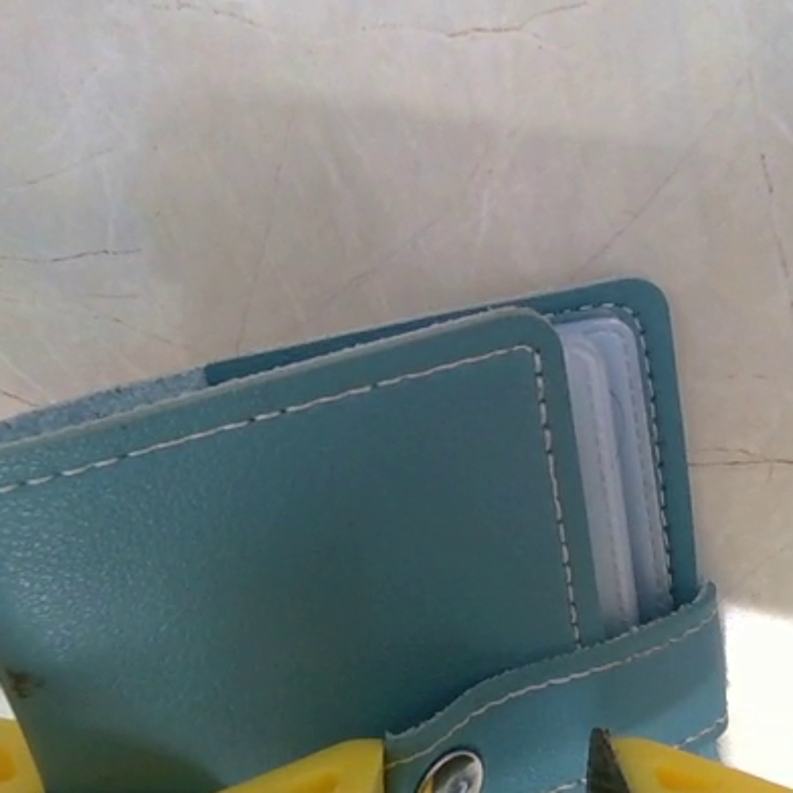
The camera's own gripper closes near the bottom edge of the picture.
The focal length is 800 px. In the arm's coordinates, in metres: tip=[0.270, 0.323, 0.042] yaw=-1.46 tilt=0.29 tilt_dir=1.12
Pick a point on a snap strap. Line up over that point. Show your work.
Snap strap: pixel (518, 769)
Spot straight below the gripper: (505, 768)
Error right in the picture: about 0.001 m
Error up in the picture: about -0.002 m
Picture right, in the arm's axes = (cos(yaw), sin(yaw)) = (cos(-1.46), sin(-1.46)) = (0.111, -0.994)
Picture up, in the arm's axes = (-sin(yaw), cos(yaw)) = (0.994, 0.111)
Move = error right * picture right + error up * picture up = 0.001 * (0.111, -0.994) + (-0.002) * (0.994, 0.111) = (-0.002, -0.001) m
New position = tip + move = (0.270, 0.323) + (-0.002, -0.001) = (0.268, 0.322) m
Length of the move = sqrt((-0.002)^2 + (-0.001)^2) = 0.002 m
Lined up before moving (within 0.02 m)? 0.002 < 0.02, so yes
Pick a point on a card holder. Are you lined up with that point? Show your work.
Card holder: pixel (298, 561)
Spot straight below the gripper: (505, 768)
Error right in the picture: about -0.021 m
Error up in the picture: about 0.028 m
Picture right, in the arm's axes = (cos(yaw), sin(yaw)) = (cos(-1.46), sin(-1.46)) = (0.111, -0.994)
Picture up, in the arm's axes = (-sin(yaw), cos(yaw)) = (0.994, 0.111)
Move = error right * picture right + error up * picture up = -0.021 * (0.111, -0.994) + 0.028 * (0.994, 0.111) = (0.026, 0.024) m
New position = tip + move = (0.270, 0.323) + (0.026, 0.024) = (0.296, 0.347) m
Length of the move = sqrt(0.026^2 + 0.024^2) = 0.035 m
Lined up (within 0.02 m)? 0.035 >= 0.02, so no
